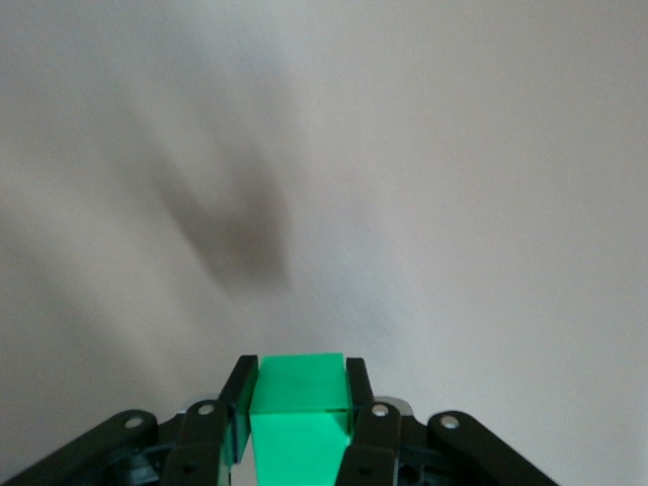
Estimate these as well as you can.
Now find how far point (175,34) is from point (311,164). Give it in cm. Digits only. 8.0
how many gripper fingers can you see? there are two gripper fingers.
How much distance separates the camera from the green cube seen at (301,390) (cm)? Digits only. 13.0
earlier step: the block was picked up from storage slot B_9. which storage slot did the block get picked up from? slot B_9
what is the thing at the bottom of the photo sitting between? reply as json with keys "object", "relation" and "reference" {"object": "green block", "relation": "between", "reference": "black gripper fingers"}
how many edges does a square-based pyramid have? a square-based pyramid has eight edges.
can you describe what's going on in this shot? a black two-fingered gripper is at the bottom of the frame with a bright green block between its fingers. behind it is a plain, pale greyish surface with a blurry dark shadow-like patch on the left. nothing else is clearly visible.
